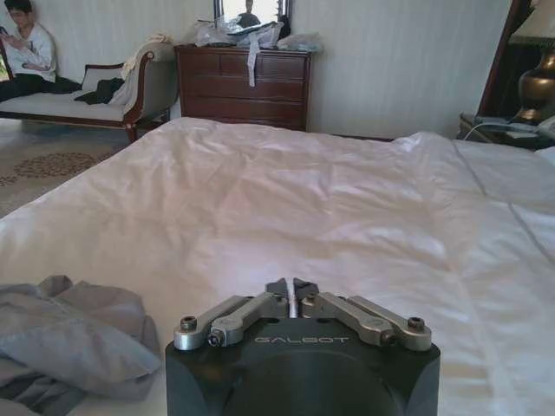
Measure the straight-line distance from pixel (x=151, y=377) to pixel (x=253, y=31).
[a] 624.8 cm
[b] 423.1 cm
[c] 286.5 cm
c
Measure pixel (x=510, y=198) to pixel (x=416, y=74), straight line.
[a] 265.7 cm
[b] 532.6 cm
a
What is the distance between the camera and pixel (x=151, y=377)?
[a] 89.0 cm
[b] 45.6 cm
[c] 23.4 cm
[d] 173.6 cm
b
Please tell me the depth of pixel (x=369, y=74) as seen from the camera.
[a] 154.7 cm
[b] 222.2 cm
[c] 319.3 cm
c
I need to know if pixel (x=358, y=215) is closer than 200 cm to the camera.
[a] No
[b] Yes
b
